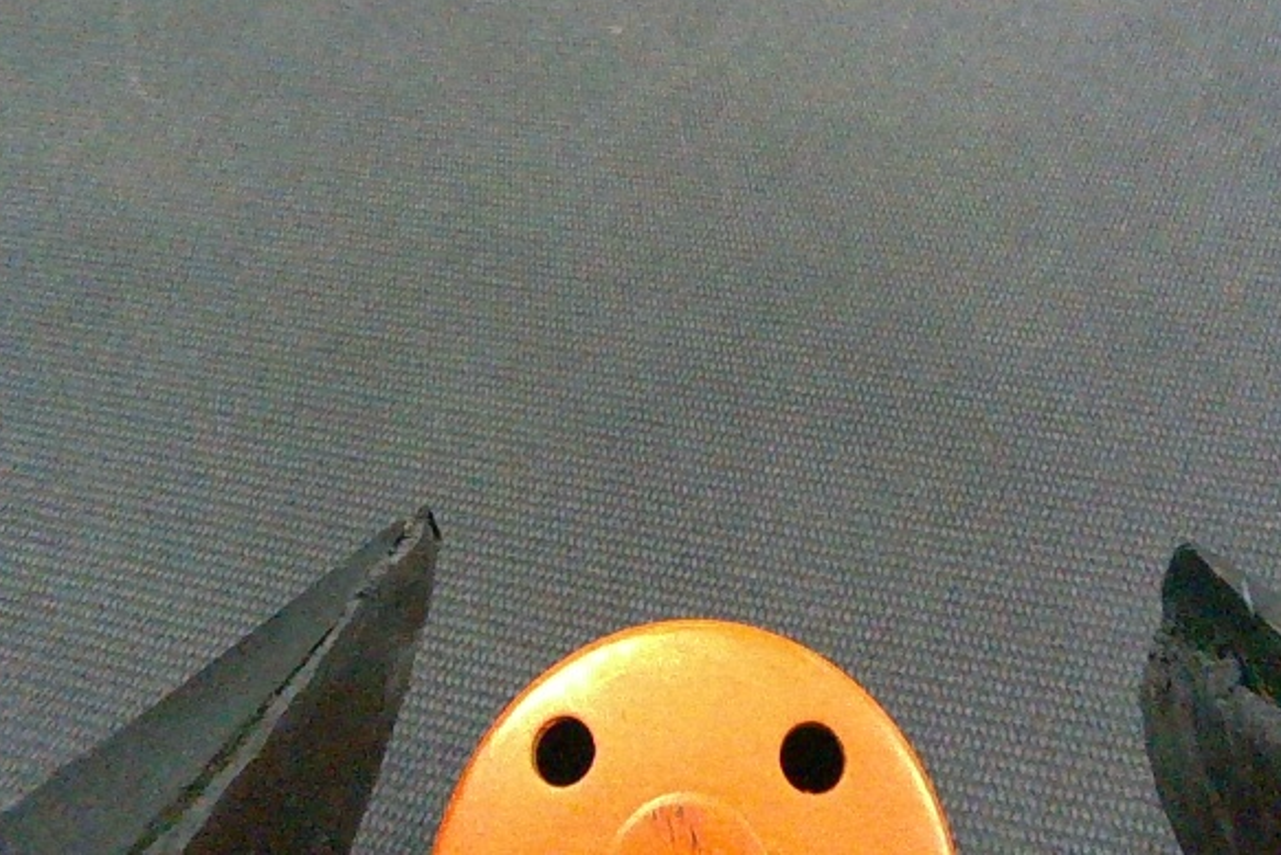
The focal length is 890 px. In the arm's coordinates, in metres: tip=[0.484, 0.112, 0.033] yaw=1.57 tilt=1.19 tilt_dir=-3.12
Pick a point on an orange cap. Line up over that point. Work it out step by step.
Orange cap: pixel (688, 741)
Where the gripper would land: (763, 707)
Error right in the picture ~ -0.008 m
Error up in the picture ~ -0.023 m
Picture right, in the arm's axes = (cos(yaw), sin(yaw)) = (cos(1.57), sin(1.57)) = (0.001, 1.000)
Picture up, in the arm's axes = (-sin(yaw), cos(yaw)) = (-1.000, 0.001)
Move = error right * picture right + error up * picture up = -0.008 * (0.001, 1.000) + (-0.023) * (-1.000, 0.001) = (0.023, -0.008) m
Target = tip + move = (0.484, 0.112) + (0.023, -0.008) = (0.507, 0.104) m
Distance to move = sqrt(0.023**2 + (-0.008)**2) = 0.024 m
Lined up already (within 0.02 m)? 0.024 >= 0.02, so no
